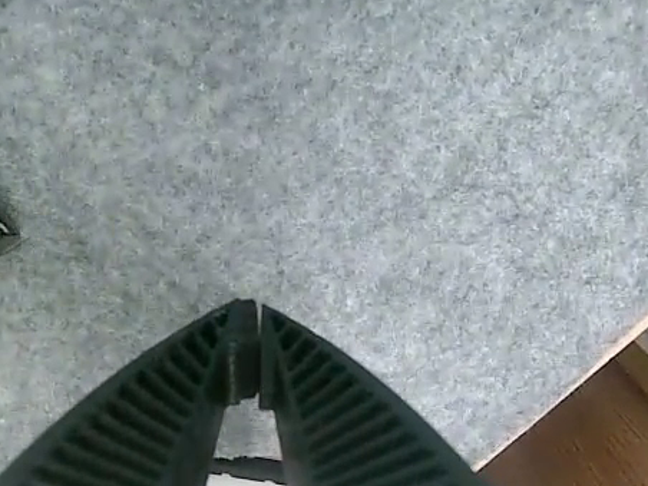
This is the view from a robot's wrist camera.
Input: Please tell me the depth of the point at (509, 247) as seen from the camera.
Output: 8.2 in
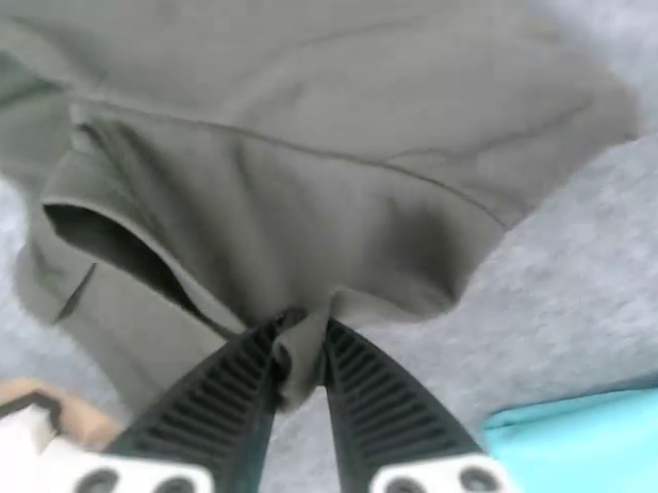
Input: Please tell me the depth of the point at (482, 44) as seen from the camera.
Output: 6.6 in
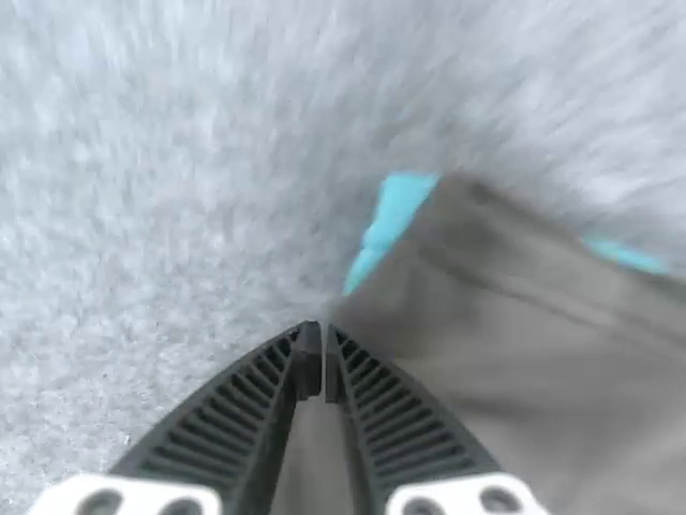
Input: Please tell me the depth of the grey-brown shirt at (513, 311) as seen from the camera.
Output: 6.6 in
